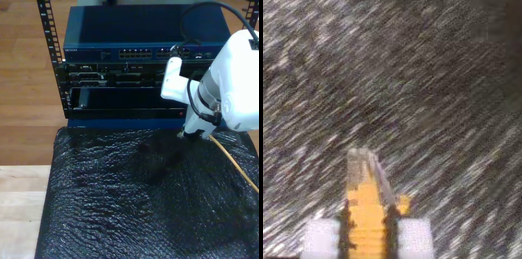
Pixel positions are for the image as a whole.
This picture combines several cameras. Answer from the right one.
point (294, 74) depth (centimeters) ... 27
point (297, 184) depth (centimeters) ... 28
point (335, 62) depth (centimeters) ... 27
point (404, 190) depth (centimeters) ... 30
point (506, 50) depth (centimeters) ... 30
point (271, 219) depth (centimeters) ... 28
